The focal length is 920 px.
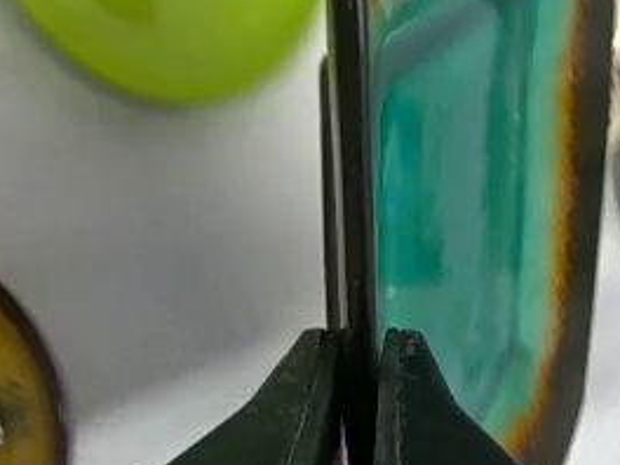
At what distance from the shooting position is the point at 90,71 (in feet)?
1.053

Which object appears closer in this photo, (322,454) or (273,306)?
(322,454)

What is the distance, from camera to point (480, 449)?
9.2 centimetres

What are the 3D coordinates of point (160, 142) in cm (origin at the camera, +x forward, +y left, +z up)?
(34.1, 5.4, 3.3)

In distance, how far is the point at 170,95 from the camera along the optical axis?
33.1 cm

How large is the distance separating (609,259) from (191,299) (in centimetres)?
31.1

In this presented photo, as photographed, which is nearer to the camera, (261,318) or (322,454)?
(322,454)

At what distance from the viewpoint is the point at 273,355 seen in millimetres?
377

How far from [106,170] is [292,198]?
86mm

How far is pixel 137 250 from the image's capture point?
0.334 m

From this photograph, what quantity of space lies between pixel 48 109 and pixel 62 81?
0.011 meters

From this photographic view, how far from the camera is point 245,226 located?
1.205ft

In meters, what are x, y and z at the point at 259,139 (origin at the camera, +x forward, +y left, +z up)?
(0.372, 0.020, 0.037)

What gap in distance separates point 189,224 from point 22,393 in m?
0.088

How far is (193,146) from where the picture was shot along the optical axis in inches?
13.82

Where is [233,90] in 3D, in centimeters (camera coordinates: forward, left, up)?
(35.0, 2.8, 5.3)

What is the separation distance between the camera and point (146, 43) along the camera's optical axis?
0.329m

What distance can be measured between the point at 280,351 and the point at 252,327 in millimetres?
18

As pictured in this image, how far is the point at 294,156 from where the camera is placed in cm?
38.5

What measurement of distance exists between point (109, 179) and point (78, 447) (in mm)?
92

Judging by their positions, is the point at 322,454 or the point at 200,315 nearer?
the point at 322,454
